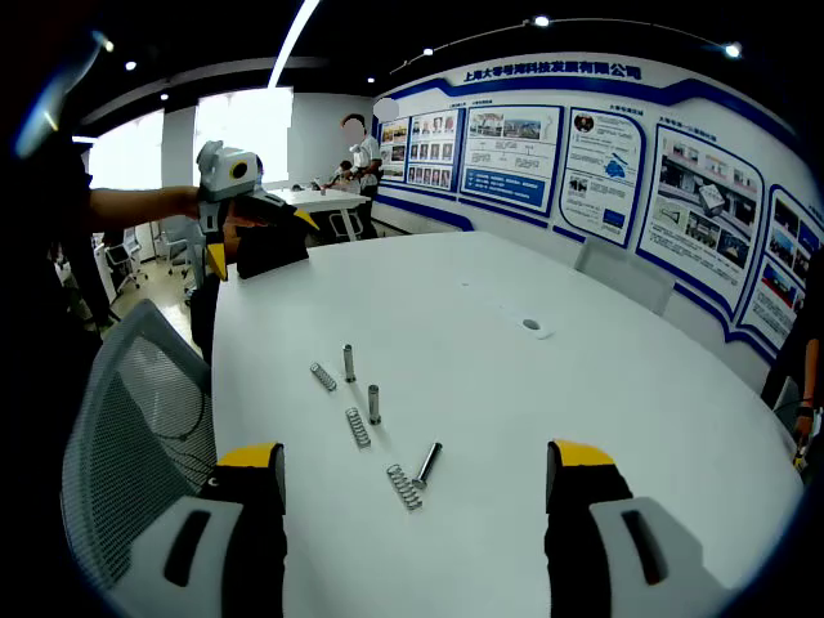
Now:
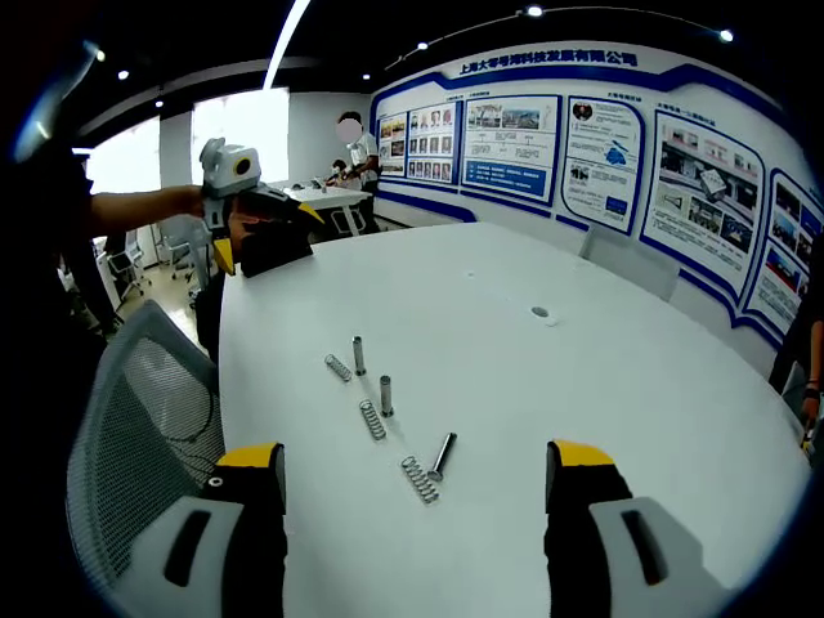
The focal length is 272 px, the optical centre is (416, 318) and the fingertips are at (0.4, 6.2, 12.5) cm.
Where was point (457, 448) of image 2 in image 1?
[442, 458]
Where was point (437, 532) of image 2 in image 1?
[423, 537]
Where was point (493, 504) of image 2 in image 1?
[477, 512]
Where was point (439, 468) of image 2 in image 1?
[424, 476]
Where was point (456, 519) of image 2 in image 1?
[442, 525]
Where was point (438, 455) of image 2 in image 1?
[423, 463]
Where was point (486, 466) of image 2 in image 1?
[471, 475]
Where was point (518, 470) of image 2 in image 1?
[503, 479]
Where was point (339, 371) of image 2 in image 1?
[323, 380]
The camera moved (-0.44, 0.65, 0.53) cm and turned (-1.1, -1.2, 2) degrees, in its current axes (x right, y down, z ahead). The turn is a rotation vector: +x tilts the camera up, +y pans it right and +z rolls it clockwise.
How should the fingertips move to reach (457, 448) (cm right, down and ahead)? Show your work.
Same point in image 1: (442, 458)
Lens distortion: small
With the camera's turn undone = (442, 458) rotated by (1.1, 1.2, -2) degrees = (452, 451)
Disparity in x = 452 - 457 = -5 px, too small to triangulate
Depth: about 27.3 cm
Right of the camera: about 4.5 cm
Down from the camera: about 14.3 cm
From the fingertips = (right, down, depth) - fingertips = (4.5, 14.3, 27.3) - (0.4, 6.2, 12.5) = (4.1, 8.1, 14.8) cm
Between the fingers? no
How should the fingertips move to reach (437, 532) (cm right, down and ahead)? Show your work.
Same point in image 1: (423, 537)
Lens distortion: too large to triangulate
Depth: about 19.1 cm
Right of the camera: about 1.8 cm
Down from the camera: about 19.5 cm
From the fingertips = (right, down, depth) - fingertips = (1.8, 19.5, 19.1) - (0.4, 6.2, 12.5) = (1.4, 13.3, 6.6) cm
Between the fingers? no
